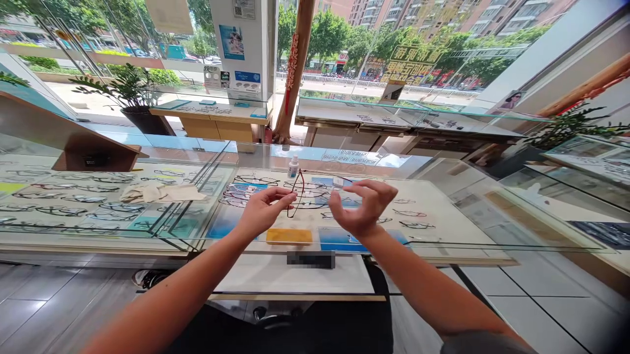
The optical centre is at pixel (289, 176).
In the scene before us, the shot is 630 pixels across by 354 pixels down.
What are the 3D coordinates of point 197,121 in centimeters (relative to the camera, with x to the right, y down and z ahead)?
(-106.9, -85.7, 178.5)

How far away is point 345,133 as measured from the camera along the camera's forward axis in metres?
2.095

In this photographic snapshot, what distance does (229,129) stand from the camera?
1832mm

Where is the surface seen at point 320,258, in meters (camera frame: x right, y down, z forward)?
(0.108, 0.384, 0.538)

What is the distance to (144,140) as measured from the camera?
3407 mm

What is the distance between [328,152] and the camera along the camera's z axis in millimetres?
2938

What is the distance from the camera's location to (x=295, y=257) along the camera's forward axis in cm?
52.8

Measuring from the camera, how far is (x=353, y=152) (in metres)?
3.212

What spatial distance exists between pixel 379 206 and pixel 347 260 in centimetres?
49.1

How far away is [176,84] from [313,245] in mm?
10793

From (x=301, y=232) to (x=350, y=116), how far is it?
2.077 meters

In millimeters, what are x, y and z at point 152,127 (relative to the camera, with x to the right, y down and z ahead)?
(-1813, -856, 2022)

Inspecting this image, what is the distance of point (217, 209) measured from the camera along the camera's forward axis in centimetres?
61.9

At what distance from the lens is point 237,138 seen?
2.013 m

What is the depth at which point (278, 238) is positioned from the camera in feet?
1.708

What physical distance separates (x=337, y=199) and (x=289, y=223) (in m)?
0.393
